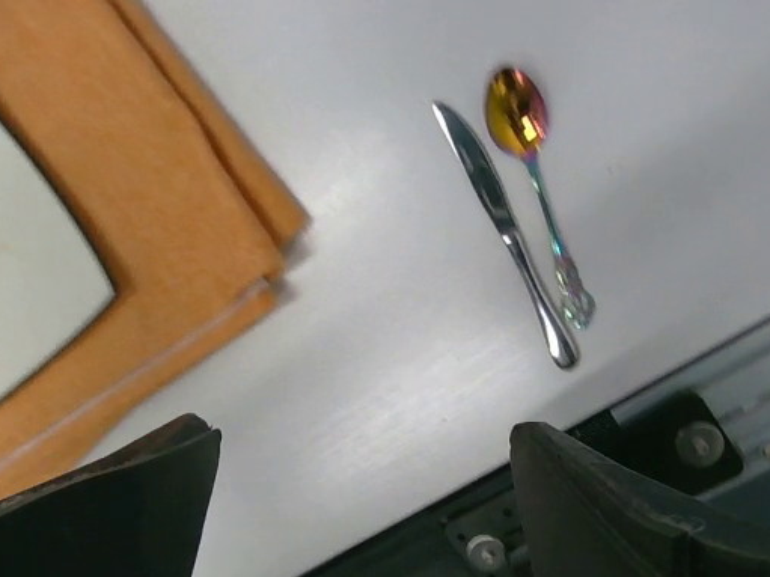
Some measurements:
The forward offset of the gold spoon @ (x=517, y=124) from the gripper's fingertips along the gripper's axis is 9.6 inches.
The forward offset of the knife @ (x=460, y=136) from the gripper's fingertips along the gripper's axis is 10.1 inches.
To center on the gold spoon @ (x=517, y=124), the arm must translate right.
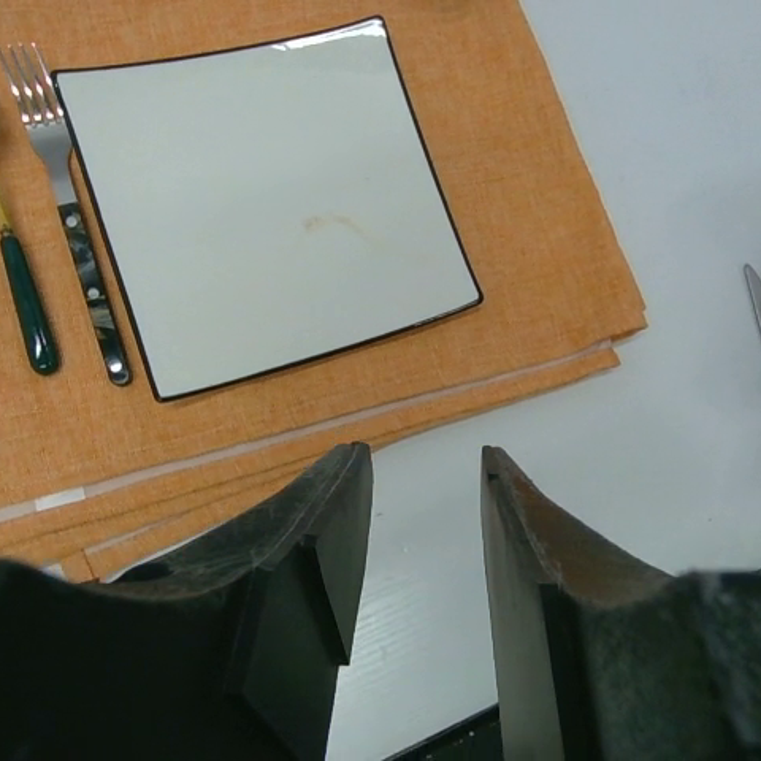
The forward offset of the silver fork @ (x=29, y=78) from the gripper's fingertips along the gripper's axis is 12.0 inches.
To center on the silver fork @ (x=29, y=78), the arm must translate left.
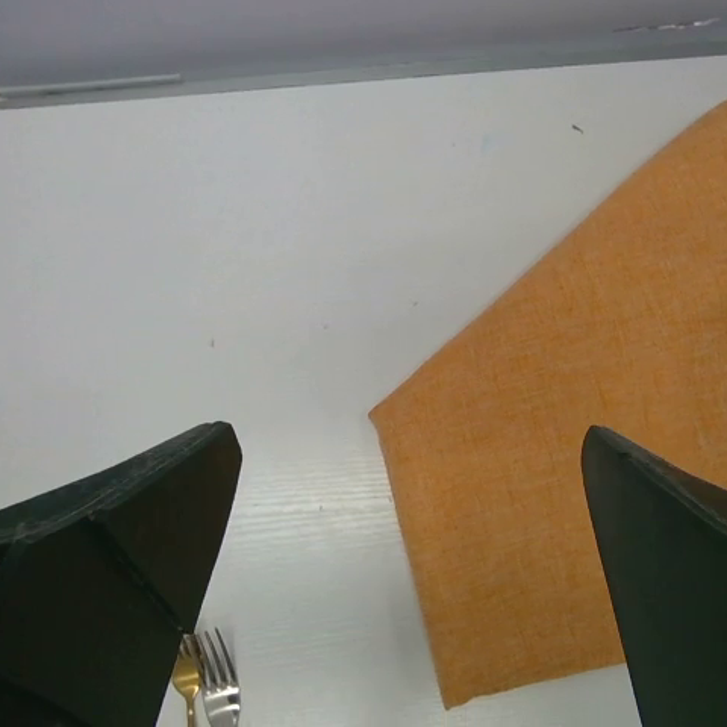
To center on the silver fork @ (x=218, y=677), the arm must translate left.
